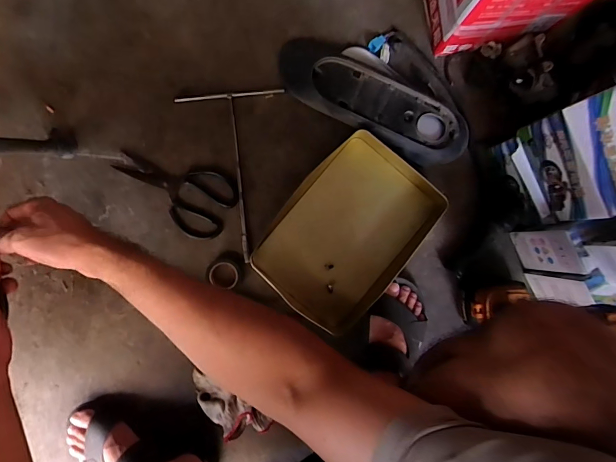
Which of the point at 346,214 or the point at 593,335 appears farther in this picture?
the point at 346,214

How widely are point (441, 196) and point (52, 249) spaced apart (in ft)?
1.86

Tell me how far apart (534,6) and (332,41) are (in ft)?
1.07

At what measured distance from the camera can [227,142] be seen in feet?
2.16

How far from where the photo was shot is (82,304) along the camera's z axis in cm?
65.1

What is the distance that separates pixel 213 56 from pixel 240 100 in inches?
3.63

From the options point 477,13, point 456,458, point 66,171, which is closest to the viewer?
point 456,458

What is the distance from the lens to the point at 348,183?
67.4 cm

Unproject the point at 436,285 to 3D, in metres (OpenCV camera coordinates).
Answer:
(0.248, 0.106, 0.702)

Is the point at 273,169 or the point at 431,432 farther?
the point at 273,169

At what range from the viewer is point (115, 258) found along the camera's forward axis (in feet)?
1.17

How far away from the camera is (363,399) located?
0.953ft

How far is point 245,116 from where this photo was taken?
2.198ft

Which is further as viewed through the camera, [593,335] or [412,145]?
[412,145]

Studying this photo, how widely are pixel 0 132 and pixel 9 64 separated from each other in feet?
0.41

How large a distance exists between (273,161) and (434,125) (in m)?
0.30

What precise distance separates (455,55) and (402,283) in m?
0.46

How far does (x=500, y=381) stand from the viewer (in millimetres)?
254

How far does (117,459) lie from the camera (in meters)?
0.57

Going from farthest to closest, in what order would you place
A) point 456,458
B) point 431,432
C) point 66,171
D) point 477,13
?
point 66,171 → point 477,13 → point 431,432 → point 456,458

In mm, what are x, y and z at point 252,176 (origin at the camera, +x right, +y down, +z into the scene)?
(-101, -100, 667)

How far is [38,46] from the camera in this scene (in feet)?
2.16

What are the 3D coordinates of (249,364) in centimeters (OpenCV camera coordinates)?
(-5.5, 12.5, 33.8)
